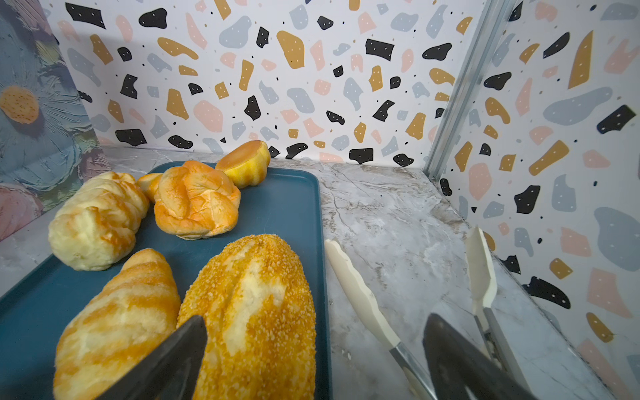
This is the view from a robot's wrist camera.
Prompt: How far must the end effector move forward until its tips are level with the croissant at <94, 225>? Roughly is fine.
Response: Around 10 centimetres.

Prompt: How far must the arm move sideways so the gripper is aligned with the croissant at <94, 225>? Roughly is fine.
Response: 19 centimetres left.

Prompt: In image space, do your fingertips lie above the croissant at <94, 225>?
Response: No.

